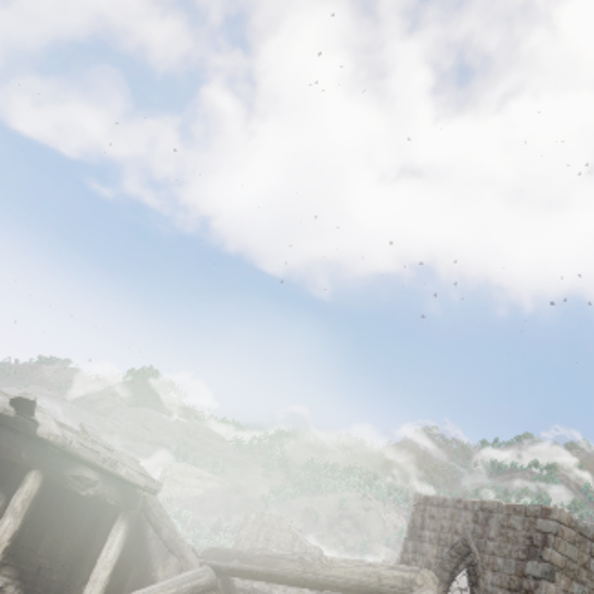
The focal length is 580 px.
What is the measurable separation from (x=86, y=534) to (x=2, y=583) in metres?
2.03

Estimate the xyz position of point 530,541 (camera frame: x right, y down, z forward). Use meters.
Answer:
(6.61, 6.97, 16.22)

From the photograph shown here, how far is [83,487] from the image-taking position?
42.4ft

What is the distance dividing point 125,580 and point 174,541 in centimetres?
150

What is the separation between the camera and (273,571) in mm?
8627

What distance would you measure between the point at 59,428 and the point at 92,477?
1.33 meters

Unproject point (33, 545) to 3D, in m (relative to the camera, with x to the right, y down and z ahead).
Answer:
(-6.28, 6.01, 14.05)

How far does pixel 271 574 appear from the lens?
341 inches

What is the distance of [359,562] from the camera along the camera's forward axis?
7456 millimetres

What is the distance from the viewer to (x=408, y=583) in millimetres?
6599

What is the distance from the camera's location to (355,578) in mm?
7260

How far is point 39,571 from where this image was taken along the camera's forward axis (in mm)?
13723

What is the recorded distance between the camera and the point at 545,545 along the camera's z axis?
1580cm

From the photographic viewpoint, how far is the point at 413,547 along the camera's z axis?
1980cm

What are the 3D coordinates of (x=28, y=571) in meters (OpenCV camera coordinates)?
(-6.31, 6.52, 13.82)

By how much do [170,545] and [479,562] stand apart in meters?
9.04
